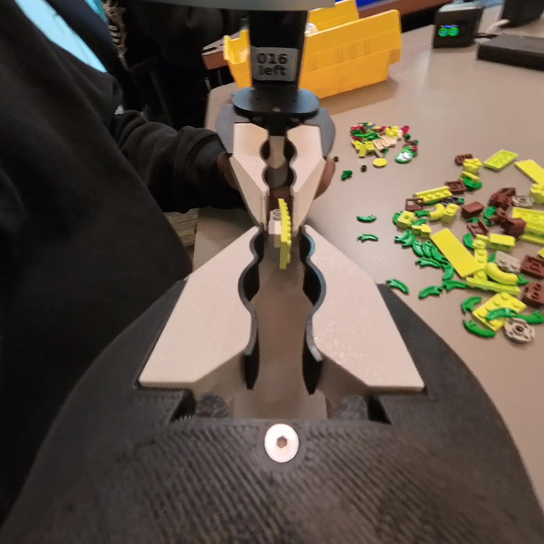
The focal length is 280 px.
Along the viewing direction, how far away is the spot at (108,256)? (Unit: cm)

23.2

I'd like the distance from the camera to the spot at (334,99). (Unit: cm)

48.0

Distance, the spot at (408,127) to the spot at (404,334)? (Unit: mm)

379

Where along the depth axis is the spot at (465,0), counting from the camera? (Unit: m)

0.614

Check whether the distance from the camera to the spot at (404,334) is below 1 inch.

No.

